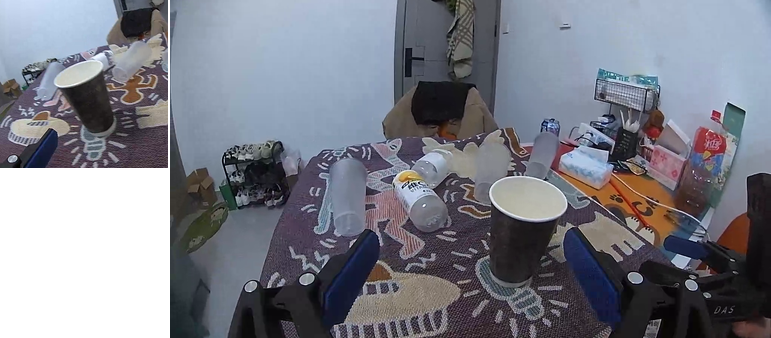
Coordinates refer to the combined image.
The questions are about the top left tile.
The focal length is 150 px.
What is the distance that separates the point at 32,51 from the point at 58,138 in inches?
86.97

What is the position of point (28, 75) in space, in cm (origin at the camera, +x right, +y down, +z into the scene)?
(-94.4, -14.1, 233.9)

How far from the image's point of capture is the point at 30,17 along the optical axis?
6.463 ft

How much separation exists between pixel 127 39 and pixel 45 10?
1385 mm

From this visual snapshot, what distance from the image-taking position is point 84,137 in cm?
29.5

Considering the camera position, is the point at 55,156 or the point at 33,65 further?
the point at 33,65

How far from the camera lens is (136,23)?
1016 millimetres

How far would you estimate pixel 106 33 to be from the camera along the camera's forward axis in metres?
1.861

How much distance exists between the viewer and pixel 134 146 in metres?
0.229

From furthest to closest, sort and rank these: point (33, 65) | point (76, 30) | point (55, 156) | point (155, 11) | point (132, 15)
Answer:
point (33, 65), point (76, 30), point (132, 15), point (155, 11), point (55, 156)

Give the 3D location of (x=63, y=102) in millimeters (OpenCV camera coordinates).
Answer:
(-65, 57, 449)

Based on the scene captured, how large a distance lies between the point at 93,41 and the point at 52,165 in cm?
187.5

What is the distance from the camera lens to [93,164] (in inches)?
9.07

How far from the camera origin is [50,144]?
10.3 cm

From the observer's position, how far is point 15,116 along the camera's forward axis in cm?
46.4

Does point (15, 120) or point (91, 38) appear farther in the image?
point (91, 38)

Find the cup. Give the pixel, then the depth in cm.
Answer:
(88, 100), 22.7 cm

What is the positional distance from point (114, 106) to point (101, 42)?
1.720 metres
